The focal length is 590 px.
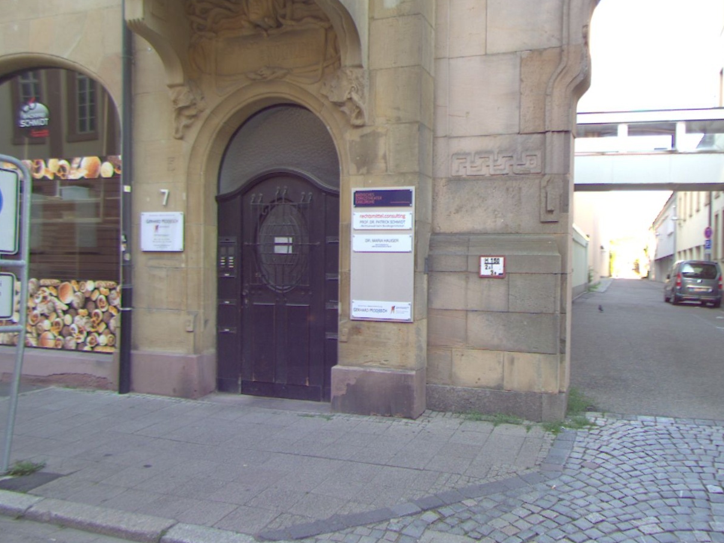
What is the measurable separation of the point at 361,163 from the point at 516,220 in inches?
60.3

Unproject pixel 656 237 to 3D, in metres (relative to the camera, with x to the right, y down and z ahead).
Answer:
(31.68, -3.49, 60.56)

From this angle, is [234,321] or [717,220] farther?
[717,220]

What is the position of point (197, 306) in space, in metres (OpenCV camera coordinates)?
(-1.74, 0.36, 6.58)

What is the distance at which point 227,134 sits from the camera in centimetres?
668

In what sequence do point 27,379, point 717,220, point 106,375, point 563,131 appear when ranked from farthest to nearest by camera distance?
point 717,220 > point 27,379 > point 106,375 > point 563,131

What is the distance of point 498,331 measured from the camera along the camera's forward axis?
5339mm

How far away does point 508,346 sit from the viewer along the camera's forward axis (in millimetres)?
5318

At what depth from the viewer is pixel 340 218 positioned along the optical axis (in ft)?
18.8

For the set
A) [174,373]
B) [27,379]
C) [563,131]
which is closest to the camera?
[563,131]

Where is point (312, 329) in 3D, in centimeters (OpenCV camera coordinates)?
(-49, 56, 610)

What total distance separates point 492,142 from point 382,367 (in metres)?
2.26

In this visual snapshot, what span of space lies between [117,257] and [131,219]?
467 millimetres

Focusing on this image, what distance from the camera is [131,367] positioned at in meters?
6.70

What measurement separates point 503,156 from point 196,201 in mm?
3261

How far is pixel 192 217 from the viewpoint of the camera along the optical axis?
6.49 metres

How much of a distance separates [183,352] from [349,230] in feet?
7.39

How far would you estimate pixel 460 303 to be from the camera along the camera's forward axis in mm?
5501

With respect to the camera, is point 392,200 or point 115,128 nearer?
point 392,200

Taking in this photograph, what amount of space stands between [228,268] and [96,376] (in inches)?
76.4

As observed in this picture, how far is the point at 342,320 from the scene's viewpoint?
5.62m

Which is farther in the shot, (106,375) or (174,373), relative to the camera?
(106,375)

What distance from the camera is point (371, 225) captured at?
18.2 feet
